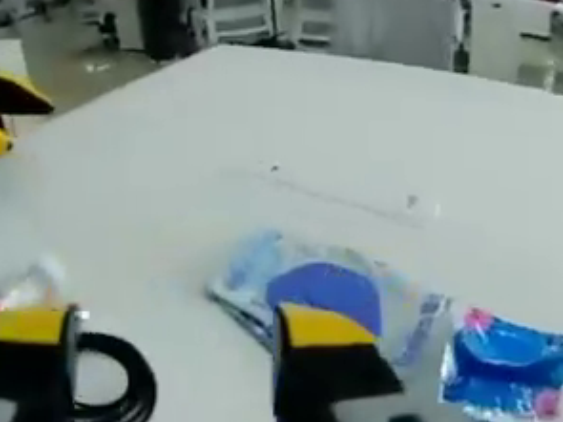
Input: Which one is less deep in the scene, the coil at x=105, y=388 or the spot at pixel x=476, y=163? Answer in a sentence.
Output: The coil at x=105, y=388 and the spot at pixel x=476, y=163 differ in depth, and the closer of them is the coil at x=105, y=388.
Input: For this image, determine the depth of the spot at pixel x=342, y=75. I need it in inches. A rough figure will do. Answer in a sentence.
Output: Seen from the camera, the spot at pixel x=342, y=75 lies at a depth of 35 inches.
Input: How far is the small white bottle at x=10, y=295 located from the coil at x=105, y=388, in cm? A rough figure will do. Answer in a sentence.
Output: Taking depth into account, the small white bottle at x=10, y=295 and the coil at x=105, y=388 are 12 centimeters apart.
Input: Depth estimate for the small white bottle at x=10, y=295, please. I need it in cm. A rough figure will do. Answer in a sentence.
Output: The depth of the small white bottle at x=10, y=295 is 29 centimeters.
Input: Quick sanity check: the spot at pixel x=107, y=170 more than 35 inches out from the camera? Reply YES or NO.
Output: NO
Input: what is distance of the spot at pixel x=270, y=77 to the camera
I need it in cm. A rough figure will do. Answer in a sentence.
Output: The spot at pixel x=270, y=77 is at a depth of 90 centimeters.
